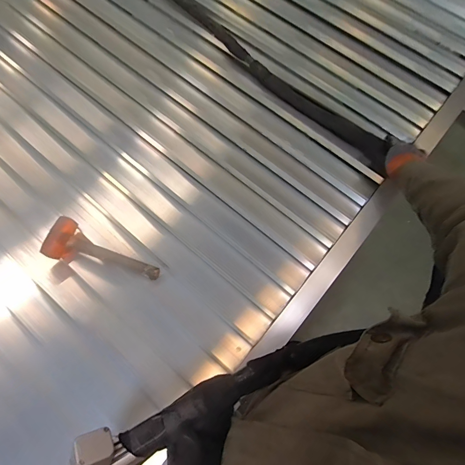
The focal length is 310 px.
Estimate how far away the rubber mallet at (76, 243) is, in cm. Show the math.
Opposite edges: (50, 228), (155, 280)
True size ≈ 28.3 cm
Apparent size = √((155 − 50)² + (280 − 228)²) = 117 px
Distance = focal length × true size / apparent size = 310 × 28.3 / 117 = 75.0 cm
